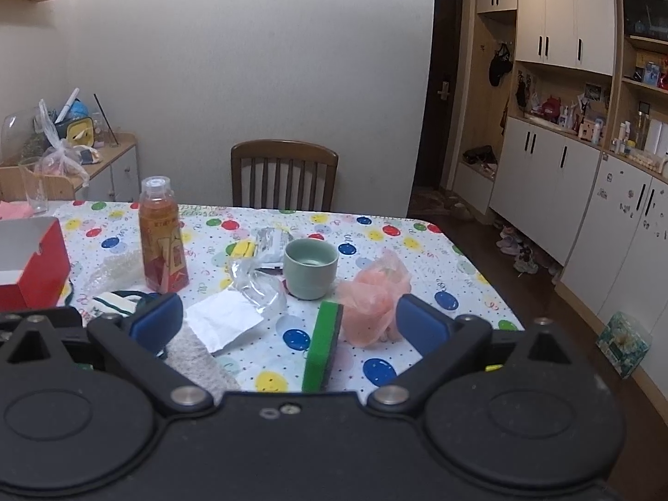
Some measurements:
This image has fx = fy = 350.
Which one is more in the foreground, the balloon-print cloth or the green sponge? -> green sponge
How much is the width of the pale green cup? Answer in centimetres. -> 8.3
